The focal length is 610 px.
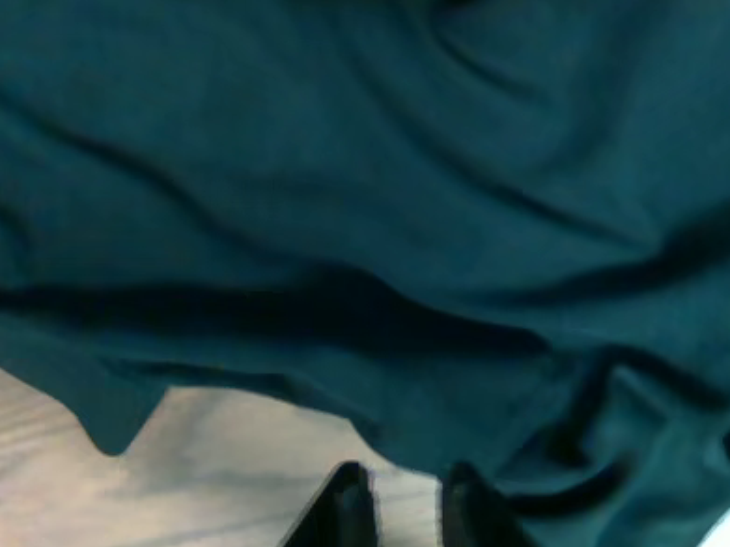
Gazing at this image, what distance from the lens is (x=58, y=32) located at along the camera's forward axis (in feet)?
0.760

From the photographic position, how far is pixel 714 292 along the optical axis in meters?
0.216

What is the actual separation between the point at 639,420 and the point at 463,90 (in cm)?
14.4

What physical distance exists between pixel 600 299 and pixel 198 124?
167 mm

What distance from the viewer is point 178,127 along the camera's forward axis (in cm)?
23.6

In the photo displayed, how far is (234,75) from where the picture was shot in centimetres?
22.6

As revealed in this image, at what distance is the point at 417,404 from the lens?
9.62 inches

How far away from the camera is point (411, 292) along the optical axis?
242 mm

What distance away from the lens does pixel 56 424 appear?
0.997 ft

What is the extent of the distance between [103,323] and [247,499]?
10.9cm

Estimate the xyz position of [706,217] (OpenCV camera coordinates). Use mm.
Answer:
(124, -20, 211)

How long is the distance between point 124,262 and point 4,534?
0.191 m

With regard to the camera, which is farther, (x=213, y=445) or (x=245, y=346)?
(x=213, y=445)

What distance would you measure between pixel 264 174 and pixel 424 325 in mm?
87

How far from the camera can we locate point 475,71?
0.211 meters

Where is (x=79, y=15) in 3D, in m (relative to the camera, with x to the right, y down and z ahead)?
(-0.104, -0.094, 0.228)

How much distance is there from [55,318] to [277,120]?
129mm

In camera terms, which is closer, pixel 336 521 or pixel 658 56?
pixel 336 521

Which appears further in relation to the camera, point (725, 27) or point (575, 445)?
point (575, 445)

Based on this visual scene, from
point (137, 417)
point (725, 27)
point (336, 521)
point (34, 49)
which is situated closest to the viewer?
point (336, 521)

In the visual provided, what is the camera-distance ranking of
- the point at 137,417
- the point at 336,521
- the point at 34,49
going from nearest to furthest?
the point at 336,521, the point at 34,49, the point at 137,417

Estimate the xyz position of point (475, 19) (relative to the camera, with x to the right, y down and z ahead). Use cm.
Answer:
(3.8, -8.7, 20.5)

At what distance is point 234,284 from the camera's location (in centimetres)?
25.6
